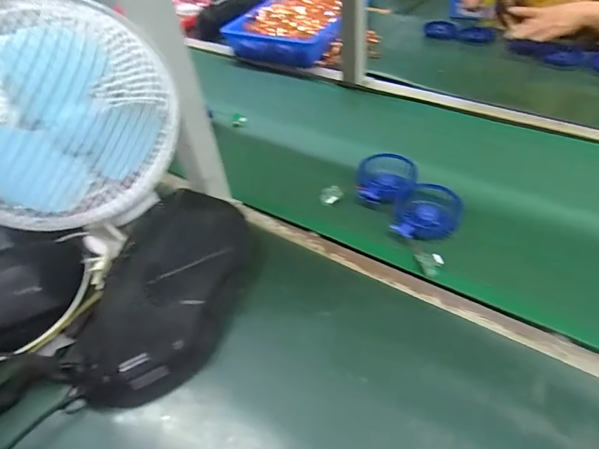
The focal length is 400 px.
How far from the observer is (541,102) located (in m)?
0.84

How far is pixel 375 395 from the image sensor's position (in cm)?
39.9

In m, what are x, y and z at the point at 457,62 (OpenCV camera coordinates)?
(0.384, -0.393, 0.942)

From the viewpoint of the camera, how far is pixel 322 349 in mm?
434

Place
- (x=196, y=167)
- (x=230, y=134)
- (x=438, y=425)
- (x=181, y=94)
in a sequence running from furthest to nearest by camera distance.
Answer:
(x=230, y=134) → (x=196, y=167) → (x=181, y=94) → (x=438, y=425)

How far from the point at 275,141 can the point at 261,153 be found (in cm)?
3.8

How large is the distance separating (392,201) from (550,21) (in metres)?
0.60

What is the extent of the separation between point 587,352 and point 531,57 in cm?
72.0

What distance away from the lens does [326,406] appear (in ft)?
1.30

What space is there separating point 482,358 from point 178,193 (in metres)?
0.38

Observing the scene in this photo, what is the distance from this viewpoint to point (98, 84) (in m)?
0.43

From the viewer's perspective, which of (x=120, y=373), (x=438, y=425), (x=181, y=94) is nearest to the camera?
(x=438, y=425)

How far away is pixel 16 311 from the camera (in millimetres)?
461

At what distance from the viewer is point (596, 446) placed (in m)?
0.33

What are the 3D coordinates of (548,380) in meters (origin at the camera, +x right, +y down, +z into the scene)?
(0.246, 0.154, 0.376)

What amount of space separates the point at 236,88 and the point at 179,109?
276 mm

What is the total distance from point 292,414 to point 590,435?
273 mm

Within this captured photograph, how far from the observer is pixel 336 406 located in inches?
15.60

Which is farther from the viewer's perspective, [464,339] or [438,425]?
[464,339]

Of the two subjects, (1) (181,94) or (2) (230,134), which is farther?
(2) (230,134)

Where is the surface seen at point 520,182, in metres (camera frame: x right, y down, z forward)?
(0.450, -0.085, 0.780)

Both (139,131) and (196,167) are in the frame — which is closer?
(139,131)

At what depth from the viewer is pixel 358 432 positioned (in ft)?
1.25
